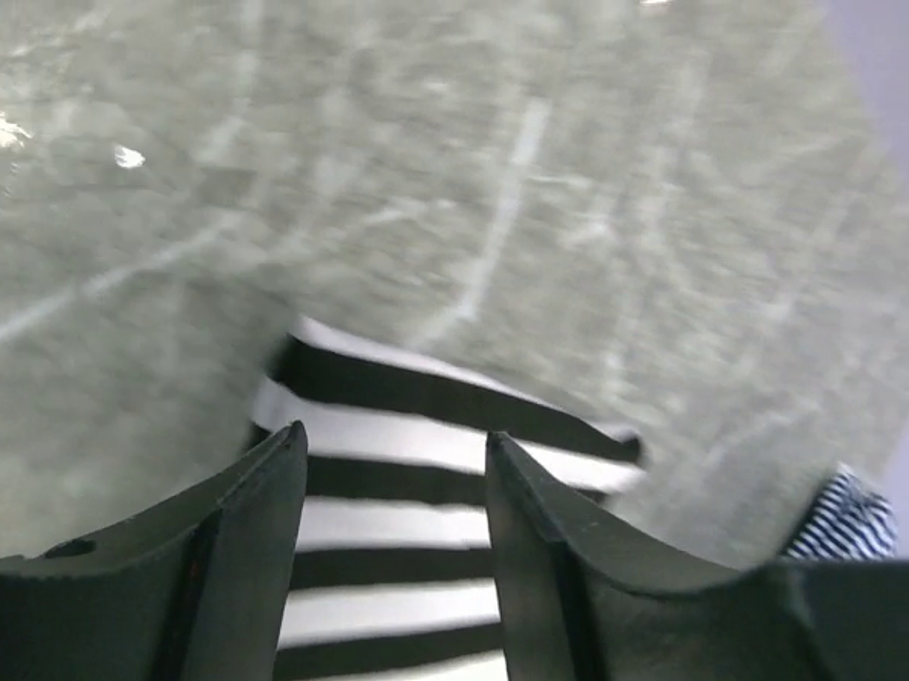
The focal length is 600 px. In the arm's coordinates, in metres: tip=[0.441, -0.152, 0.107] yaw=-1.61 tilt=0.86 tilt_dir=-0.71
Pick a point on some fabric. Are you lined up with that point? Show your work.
Fabric: at (392, 638)
Where the gripper would land if it went straight down: (259, 369)
Gap right in the image ≈ 0.049 m
Gap up in the image ≈ -0.129 m
Image right, in the arm's axes = (cos(yaw), sin(yaw)) = (cos(-1.61), sin(-1.61)) = (-0.039, -0.999)
Image up, in the arm's axes = (-sin(yaw), cos(yaw)) = (0.999, -0.039)
Move = gap right × image right + gap up × image up = 0.049 × (-0.039, -0.999) + (-0.129) × (0.999, -0.039) = (-0.131, -0.044) m
New position = tip + move = (0.441, -0.152) + (-0.131, -0.044) = (0.310, -0.196) m
Length of the move = √((-0.131)² + (-0.044)²) = 0.138 m
Lined up (within 0.02 m)? 0.138 ≥ 0.02, so no
